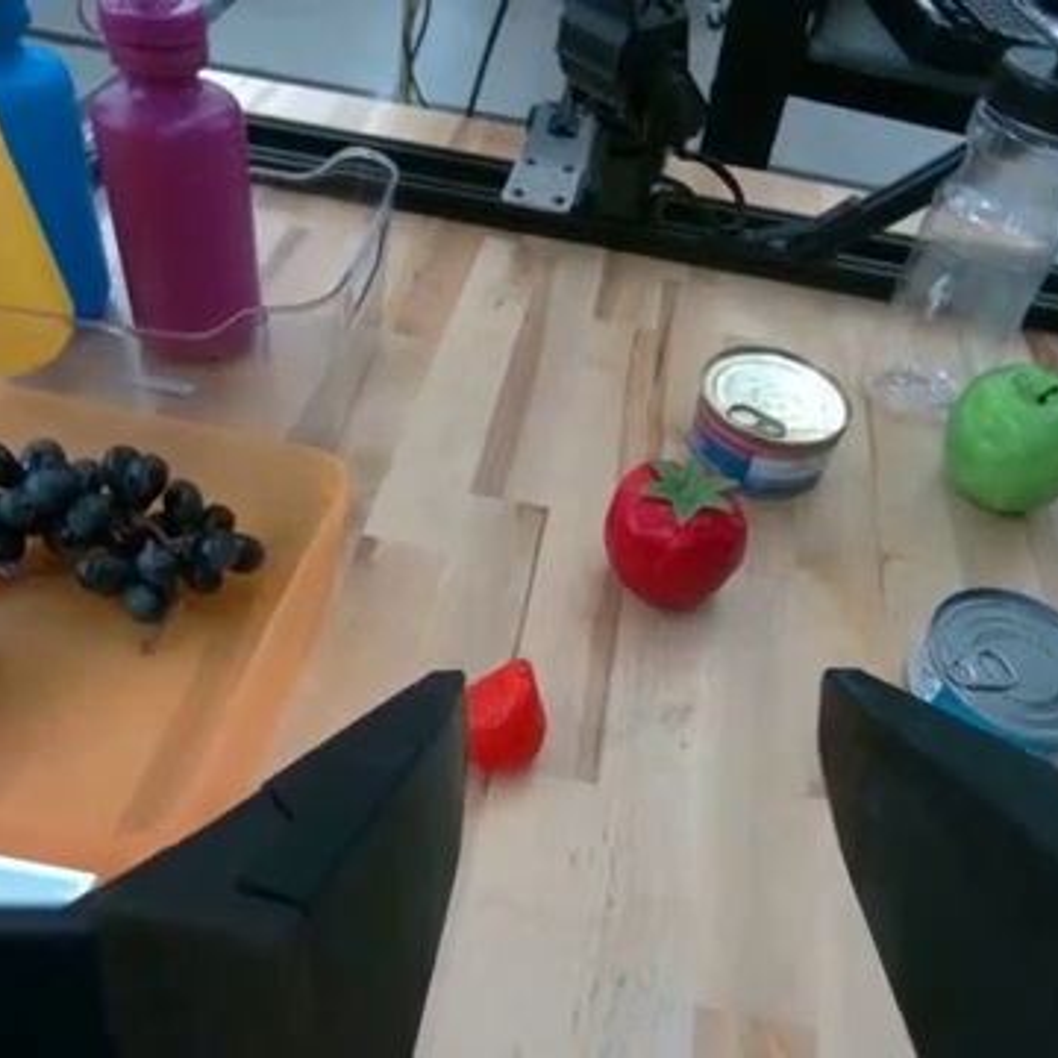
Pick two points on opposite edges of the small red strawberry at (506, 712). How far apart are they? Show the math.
Physical span ≈ 4.4 cm
Edge pixels: (506, 662), (506, 774)
Apparent span = 774 − 662 = 112 px
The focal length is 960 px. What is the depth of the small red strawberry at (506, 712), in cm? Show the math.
Distance = focal length × physical span ÷ apparent span = 960 × 4.4 ÷ 112 = 37.7 cm
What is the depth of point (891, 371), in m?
0.610
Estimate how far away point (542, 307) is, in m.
0.632
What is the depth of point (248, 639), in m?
0.416
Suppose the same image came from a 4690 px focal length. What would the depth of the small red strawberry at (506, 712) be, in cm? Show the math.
Distance = focal length × physical span ÷ apparent span = 4690 × 4.4 ÷ 112 = 184.2 cm
